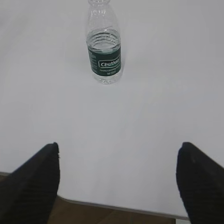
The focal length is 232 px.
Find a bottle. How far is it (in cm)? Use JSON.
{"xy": [103, 44], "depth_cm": 38.4}
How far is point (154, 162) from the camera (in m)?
0.352
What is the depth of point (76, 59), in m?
0.499
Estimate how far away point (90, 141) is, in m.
0.377
